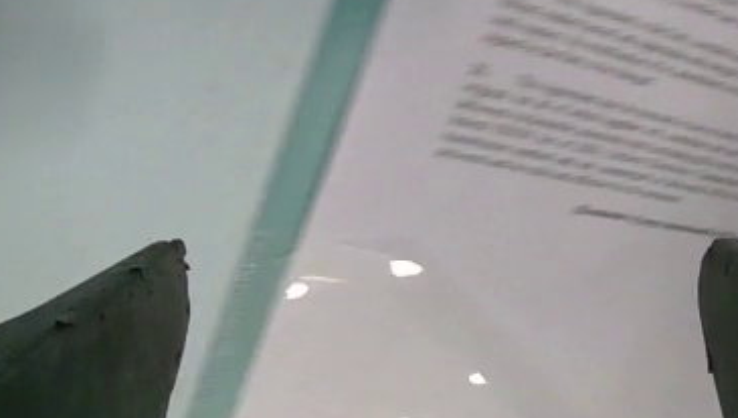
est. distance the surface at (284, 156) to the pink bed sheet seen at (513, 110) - Not in frame.
can see the printed sheet - Yes.
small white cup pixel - No small white cup in view.
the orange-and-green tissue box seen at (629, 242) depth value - No orange-and-green tissue box in view.
